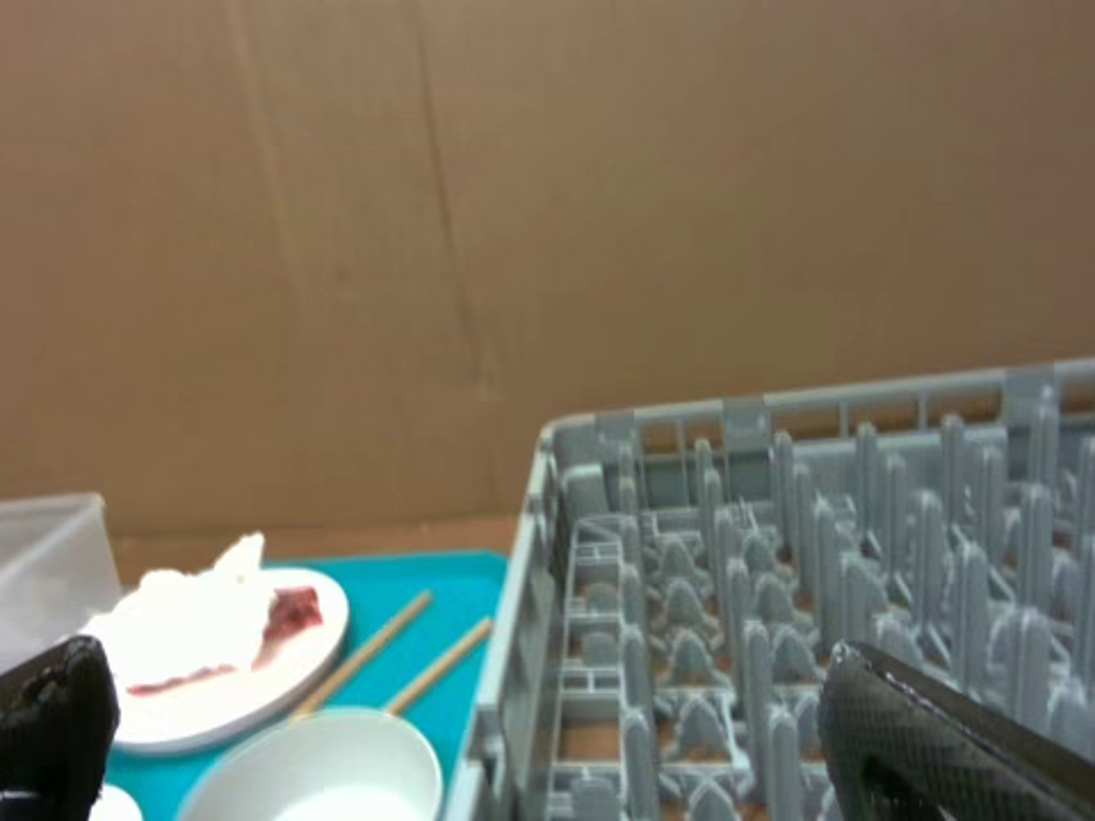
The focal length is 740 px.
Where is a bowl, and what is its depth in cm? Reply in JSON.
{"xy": [341, 765], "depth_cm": 37.6}
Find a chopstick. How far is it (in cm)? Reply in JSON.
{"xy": [416, 687], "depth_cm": 44.9}
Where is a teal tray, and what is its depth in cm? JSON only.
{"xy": [386, 580], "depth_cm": 58.7}
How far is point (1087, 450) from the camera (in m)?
0.420
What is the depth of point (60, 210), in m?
0.675
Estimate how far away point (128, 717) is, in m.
0.473
